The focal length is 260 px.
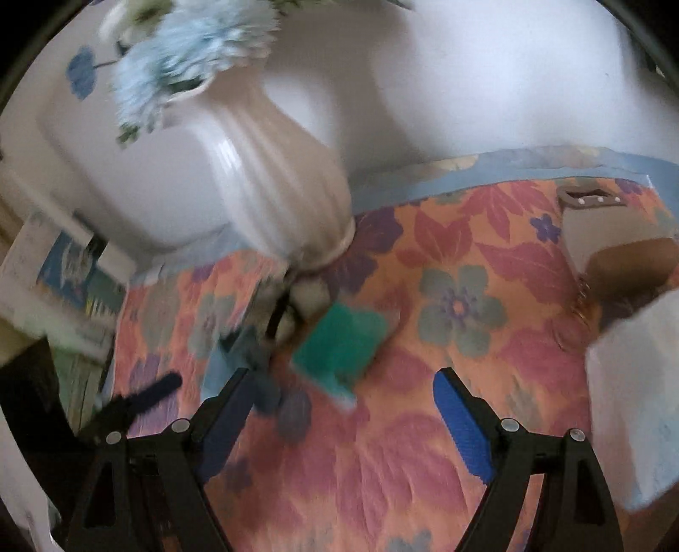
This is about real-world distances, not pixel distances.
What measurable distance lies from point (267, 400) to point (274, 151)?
164 mm

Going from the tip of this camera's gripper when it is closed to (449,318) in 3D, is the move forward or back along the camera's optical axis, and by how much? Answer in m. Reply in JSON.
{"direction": "forward", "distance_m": 0.025}

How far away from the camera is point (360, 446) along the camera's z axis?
0.449ft

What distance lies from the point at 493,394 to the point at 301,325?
0.457 feet

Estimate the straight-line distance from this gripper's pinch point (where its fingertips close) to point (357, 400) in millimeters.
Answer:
36

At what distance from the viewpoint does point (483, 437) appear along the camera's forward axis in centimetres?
6.3

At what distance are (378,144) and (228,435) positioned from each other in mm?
269

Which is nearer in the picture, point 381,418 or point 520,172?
point 381,418

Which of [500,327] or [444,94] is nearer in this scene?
[500,327]

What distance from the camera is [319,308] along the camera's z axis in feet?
0.616

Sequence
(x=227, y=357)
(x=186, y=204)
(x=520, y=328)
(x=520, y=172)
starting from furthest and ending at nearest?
(x=186, y=204)
(x=520, y=172)
(x=227, y=357)
(x=520, y=328)

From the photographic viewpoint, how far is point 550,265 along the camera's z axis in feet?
0.454

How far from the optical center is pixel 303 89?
0.591 ft

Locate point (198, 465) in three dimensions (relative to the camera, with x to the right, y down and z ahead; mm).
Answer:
(-41, 48, 55)

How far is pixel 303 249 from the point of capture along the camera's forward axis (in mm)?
186

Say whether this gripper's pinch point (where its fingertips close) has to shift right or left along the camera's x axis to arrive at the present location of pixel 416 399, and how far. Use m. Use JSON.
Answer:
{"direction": "right", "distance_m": 0.042}

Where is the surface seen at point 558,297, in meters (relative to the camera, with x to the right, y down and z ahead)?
(0.142, -0.001, 0.128)

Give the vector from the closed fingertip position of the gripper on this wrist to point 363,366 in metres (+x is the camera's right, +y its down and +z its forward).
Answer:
(0.011, 0.002, 0.016)

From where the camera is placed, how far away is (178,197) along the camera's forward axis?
28.5 cm

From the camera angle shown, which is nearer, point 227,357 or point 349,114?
point 227,357

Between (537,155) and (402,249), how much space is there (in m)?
0.202

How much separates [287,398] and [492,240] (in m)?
0.187

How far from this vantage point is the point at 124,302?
33.1cm

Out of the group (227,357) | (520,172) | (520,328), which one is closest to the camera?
(520,328)

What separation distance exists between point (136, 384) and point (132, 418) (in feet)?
0.496

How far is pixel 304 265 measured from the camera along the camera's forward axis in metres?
0.201

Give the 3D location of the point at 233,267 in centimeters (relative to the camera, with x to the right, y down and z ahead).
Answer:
(-11.9, -3.5, 26.6)
